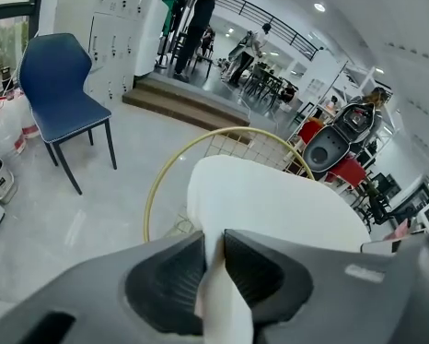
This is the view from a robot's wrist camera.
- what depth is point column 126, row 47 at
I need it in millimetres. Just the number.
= 962
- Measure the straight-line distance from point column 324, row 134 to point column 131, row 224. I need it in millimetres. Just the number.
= 1662
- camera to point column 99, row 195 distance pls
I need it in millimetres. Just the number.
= 718
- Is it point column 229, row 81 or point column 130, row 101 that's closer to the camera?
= point column 130, row 101
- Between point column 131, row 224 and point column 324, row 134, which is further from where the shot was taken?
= point column 324, row 134
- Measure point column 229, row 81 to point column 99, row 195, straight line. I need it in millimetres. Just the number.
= 3806
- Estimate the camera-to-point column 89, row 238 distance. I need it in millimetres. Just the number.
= 557
